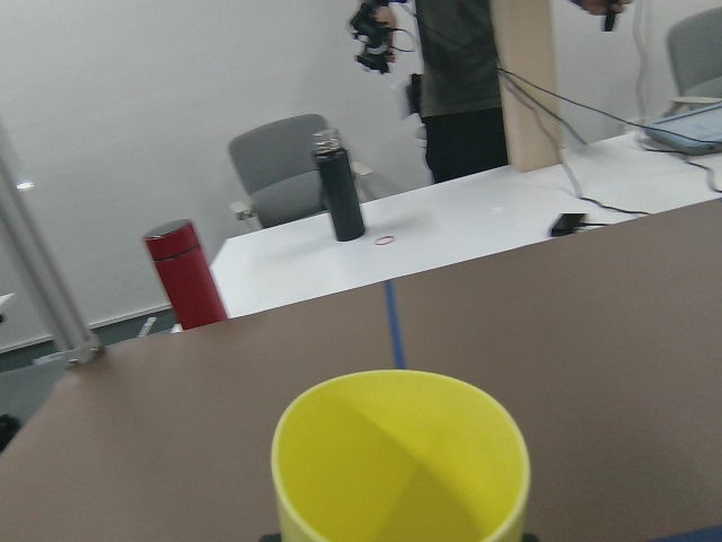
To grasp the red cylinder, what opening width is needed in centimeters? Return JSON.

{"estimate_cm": 5.8}

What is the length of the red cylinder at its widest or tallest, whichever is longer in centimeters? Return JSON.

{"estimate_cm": 13.4}

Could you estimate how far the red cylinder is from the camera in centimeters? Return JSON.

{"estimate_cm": 63.4}

